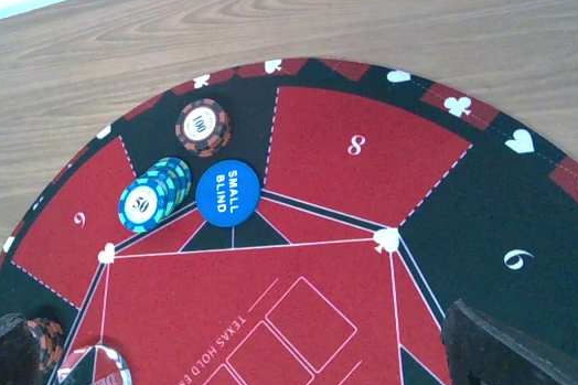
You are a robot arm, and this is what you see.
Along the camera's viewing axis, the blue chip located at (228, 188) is 12 inches out.
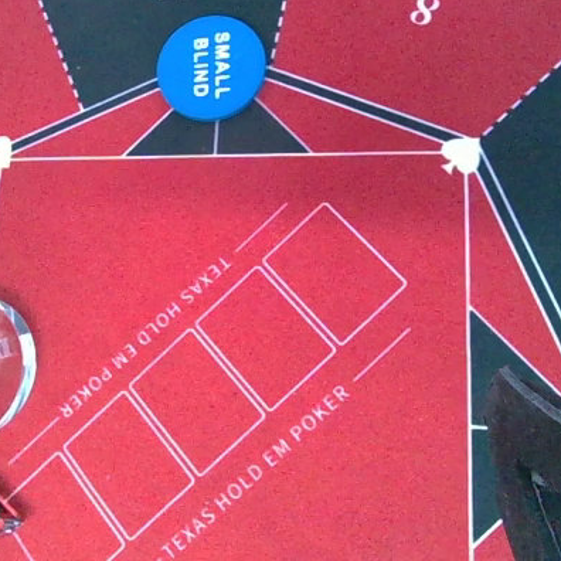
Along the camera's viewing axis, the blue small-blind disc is 9 inches out.
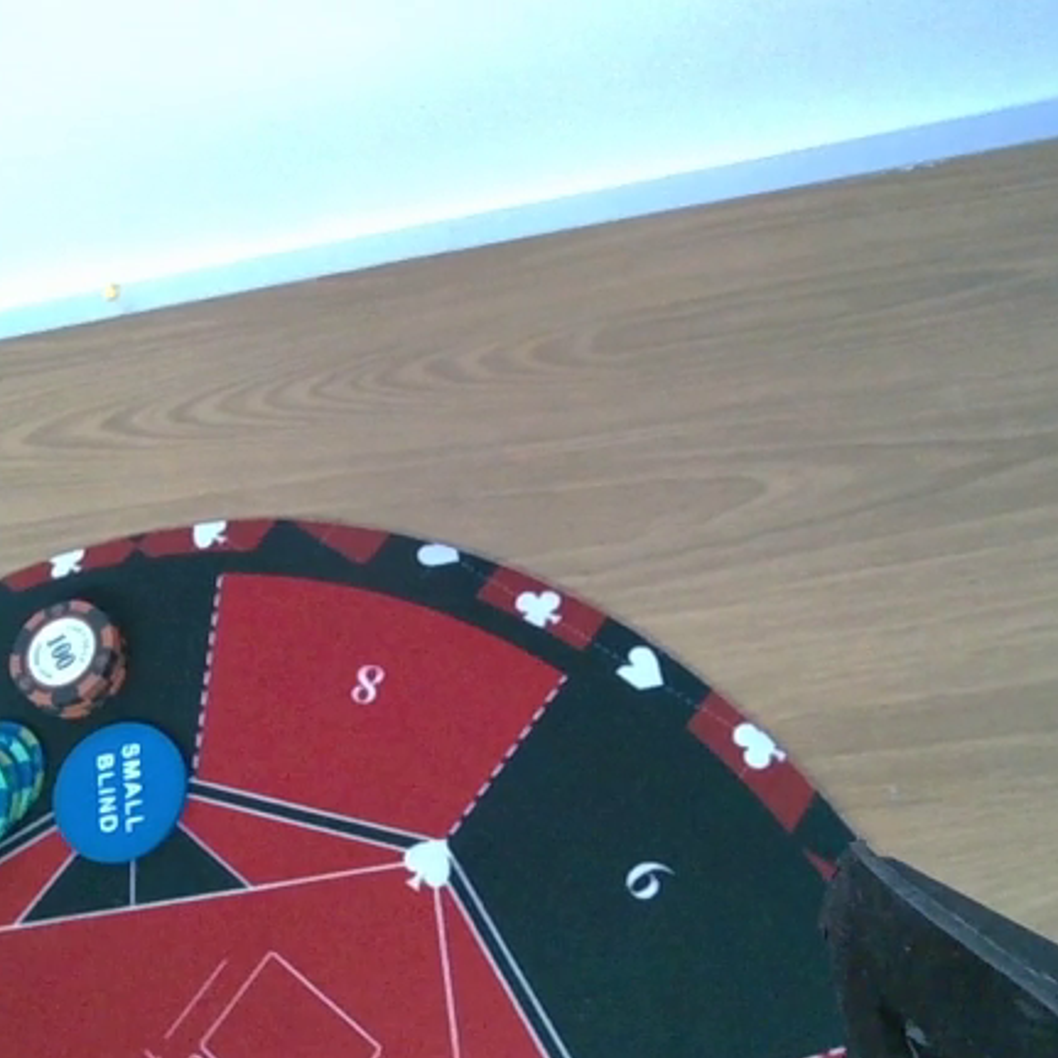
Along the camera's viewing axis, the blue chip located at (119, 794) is 13 inches out.
